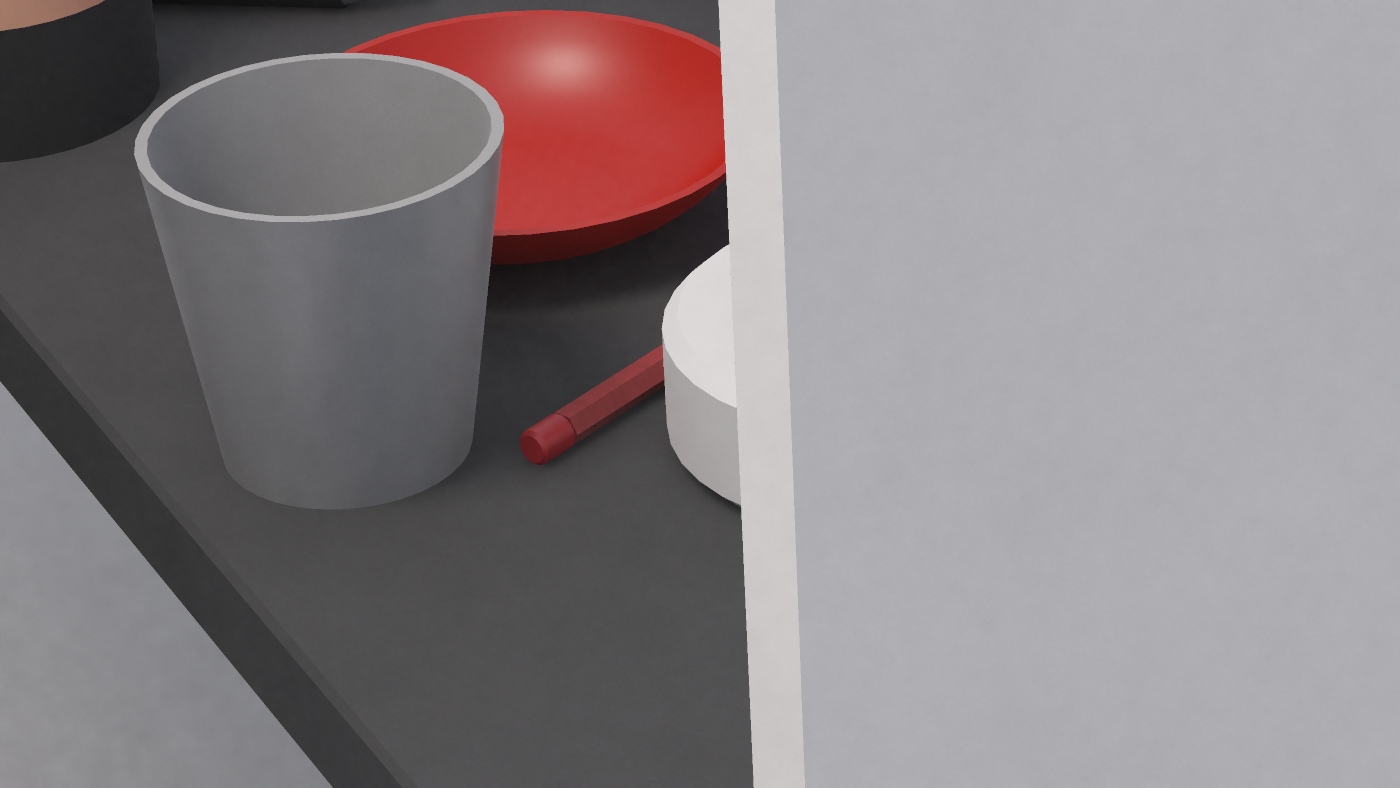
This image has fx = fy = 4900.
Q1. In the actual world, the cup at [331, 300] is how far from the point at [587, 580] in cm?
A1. 8.9 centimeters

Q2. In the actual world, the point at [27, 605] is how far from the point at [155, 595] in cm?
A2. 7.5 centimeters

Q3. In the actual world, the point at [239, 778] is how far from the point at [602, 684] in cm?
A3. 161.8 centimeters

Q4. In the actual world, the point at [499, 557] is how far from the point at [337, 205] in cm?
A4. 11.1 centimeters

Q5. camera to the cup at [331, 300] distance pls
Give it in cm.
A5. 115.1 centimeters

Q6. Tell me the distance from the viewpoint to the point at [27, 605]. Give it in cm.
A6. 287.8 centimeters

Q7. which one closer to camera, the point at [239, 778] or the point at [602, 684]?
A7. the point at [602, 684]

